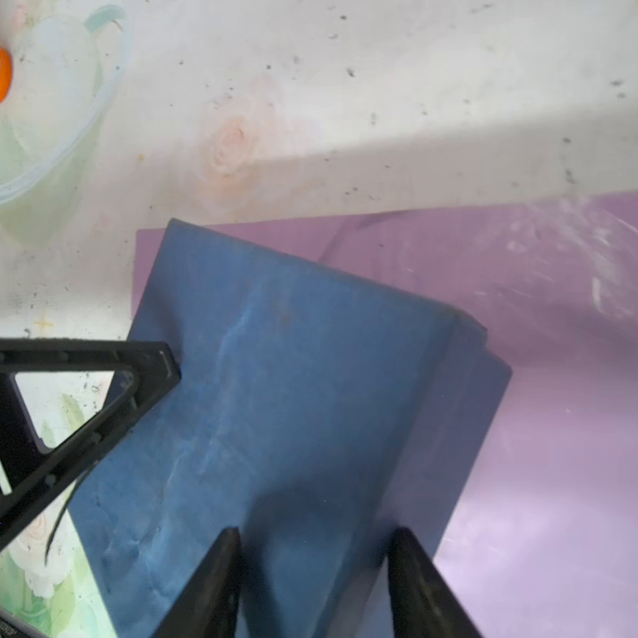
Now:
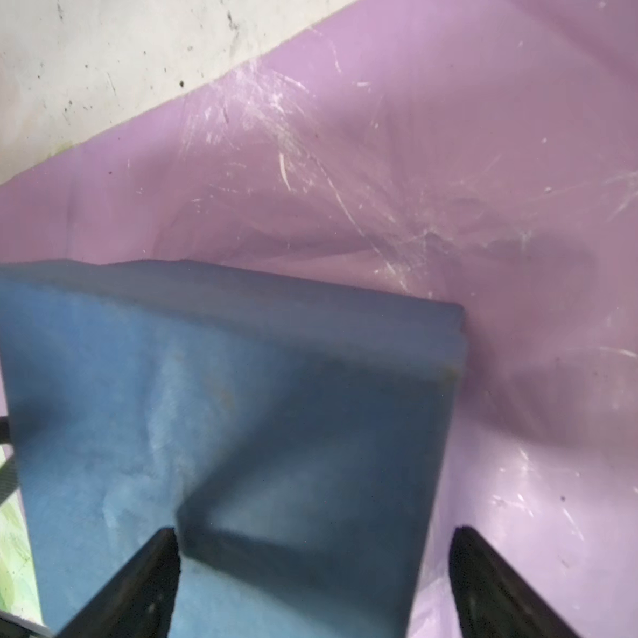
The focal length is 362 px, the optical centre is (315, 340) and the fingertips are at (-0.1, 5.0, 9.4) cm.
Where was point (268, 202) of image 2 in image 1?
[569, 316]
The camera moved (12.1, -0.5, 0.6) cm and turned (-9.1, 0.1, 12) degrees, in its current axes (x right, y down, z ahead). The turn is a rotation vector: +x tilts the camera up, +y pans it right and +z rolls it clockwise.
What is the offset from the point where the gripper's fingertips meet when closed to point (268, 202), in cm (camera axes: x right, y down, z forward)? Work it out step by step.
Match in image 1: (569, 316)
Lens distortion: small
Corrected for the turn = (569, 316) rotated by (9.1, -0.1, -12) degrees = (560, 203)
Shift in x = 560 − 268 = 292 px
Pixels from centre = 560 − 315 = 245 px
Depth = (focal length × move right − pixels from centre × move ahead) / shift = (362 × 12.1 − 245 × 0.6) / 292 = (4380.2 − 147) / 292 = 4233.2 / 292 = 14.5 cm
Right of the camera ≈ -1.9 cm
Down from the camera ≈ -5.2 cm
Offset = (right, down, depth) − fingertips = (-1.9, -5.2, 14.5) − (-0.1, 5.0, 9.4) = (-1.8, -10.2, 5.1) cm
Between the fingers? no
